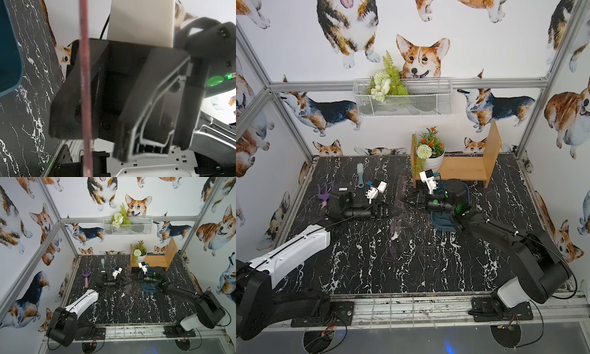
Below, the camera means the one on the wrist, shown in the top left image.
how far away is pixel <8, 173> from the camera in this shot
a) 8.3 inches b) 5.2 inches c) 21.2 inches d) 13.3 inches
d
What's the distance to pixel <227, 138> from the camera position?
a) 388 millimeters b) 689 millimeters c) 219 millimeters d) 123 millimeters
a
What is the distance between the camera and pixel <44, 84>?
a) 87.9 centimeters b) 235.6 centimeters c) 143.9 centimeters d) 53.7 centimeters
d
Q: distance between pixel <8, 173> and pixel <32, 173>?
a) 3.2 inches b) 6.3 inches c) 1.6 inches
a
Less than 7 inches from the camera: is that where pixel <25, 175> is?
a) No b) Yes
a
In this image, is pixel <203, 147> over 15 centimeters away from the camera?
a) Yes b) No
a
